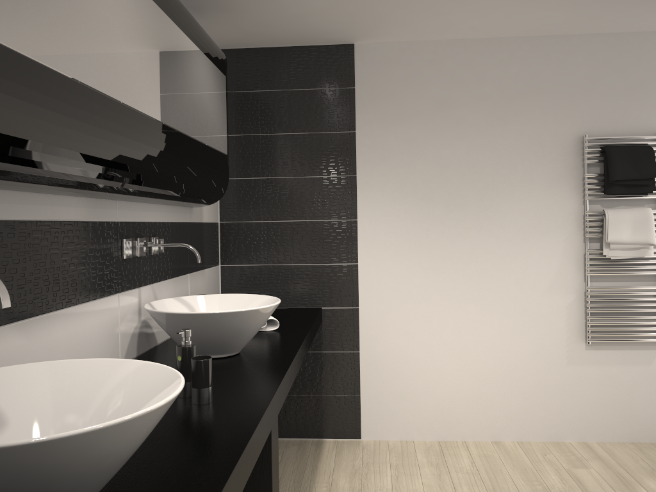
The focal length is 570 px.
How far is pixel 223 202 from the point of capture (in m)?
3.67

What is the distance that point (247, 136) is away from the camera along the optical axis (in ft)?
12.0

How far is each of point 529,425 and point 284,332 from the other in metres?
1.79

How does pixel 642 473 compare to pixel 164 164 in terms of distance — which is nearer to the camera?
pixel 164 164

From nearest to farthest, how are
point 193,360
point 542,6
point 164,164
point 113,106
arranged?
point 113,106, point 193,360, point 164,164, point 542,6

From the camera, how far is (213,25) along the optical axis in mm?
3247

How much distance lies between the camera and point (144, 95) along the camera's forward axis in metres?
1.80

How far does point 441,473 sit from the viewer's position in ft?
10.2

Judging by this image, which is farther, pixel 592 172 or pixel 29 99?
pixel 592 172

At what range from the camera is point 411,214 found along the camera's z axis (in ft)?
11.8

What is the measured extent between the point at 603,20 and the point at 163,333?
2.97 metres

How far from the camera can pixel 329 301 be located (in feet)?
11.9

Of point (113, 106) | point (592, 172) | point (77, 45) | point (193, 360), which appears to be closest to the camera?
point (77, 45)

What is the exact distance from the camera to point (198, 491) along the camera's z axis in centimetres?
114

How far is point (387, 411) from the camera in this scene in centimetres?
361

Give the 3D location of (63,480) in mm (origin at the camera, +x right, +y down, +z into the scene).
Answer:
(-438, 419, 941)

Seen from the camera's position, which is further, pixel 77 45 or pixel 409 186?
pixel 409 186

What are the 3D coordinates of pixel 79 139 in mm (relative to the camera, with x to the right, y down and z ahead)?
(-633, -222, 1444)

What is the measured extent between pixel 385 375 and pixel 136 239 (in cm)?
192

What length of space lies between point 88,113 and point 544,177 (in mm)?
2854

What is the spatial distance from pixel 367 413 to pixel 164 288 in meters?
1.65

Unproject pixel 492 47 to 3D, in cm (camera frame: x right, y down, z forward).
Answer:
(103, -113, 355)

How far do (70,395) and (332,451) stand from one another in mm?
2431
